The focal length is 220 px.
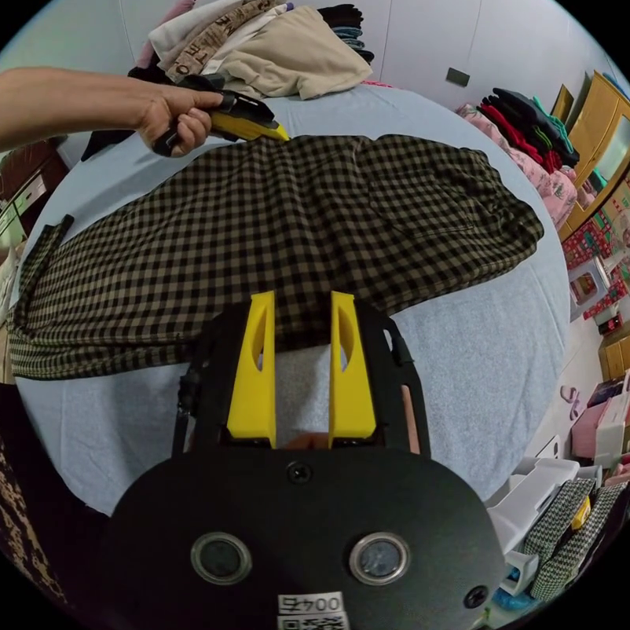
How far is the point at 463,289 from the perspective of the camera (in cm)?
24.5

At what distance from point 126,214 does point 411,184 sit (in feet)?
1.498

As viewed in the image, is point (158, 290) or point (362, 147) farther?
point (362, 147)

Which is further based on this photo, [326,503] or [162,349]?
[162,349]

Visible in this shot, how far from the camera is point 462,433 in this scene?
18.4 centimetres

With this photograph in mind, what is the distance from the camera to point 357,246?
24.1 cm

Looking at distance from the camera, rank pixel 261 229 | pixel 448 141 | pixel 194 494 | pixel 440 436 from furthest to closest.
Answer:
pixel 448 141
pixel 261 229
pixel 440 436
pixel 194 494

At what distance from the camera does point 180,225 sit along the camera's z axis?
0.802 ft

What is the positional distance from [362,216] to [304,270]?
0.112 meters

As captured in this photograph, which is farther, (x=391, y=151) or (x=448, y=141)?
(x=448, y=141)

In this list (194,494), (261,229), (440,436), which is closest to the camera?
(194,494)

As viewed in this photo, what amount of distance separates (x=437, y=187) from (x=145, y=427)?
1.673 feet

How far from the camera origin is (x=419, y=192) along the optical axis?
0.281 meters

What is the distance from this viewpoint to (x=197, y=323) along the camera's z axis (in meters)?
0.205

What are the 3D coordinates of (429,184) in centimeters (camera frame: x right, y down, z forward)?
(18.5, -20.4, 28.8)

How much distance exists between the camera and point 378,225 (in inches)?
10.14

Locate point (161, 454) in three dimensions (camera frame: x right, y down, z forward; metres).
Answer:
(-0.154, 0.144, 0.163)

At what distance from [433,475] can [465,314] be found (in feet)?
0.808

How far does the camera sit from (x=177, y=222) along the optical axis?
246 millimetres

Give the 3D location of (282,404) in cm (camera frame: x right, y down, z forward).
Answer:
(-2.9, 8.3, 19.2)

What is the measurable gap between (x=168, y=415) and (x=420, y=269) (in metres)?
0.316

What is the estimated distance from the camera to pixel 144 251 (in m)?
0.226
